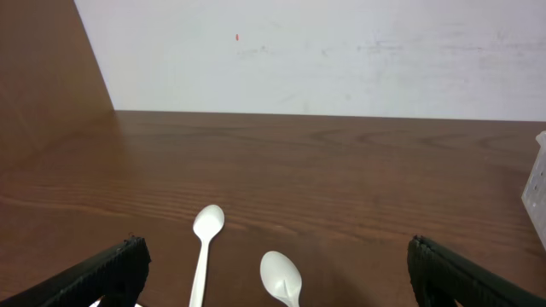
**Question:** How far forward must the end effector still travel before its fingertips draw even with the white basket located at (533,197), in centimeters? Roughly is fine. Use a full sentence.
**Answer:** For the fingertips to be even with the white basket located at (533,197), the arm must advance 20 cm.

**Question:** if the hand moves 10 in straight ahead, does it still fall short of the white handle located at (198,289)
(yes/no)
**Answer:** No

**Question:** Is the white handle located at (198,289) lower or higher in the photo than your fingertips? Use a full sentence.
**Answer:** In the photo, the white handle located at (198,289) appears lower than the fingertips.

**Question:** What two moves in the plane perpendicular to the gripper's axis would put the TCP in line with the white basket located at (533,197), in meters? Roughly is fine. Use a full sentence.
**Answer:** The in-plane displacement from the gripper axis to the white basket located at (533,197) amounts to 0.31 m right and 0.12 m down.

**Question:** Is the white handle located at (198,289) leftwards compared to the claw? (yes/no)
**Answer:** Yes

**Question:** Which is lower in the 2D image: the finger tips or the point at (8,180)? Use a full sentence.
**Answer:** In the 2D image, the finger tips appear lower than the point at (8,180).

